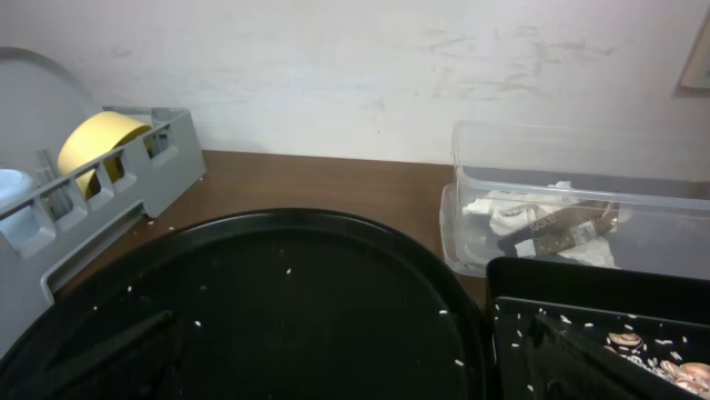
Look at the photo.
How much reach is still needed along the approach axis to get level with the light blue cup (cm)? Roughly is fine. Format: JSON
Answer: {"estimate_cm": 20}
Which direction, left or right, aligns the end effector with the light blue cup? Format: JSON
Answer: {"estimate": "left"}
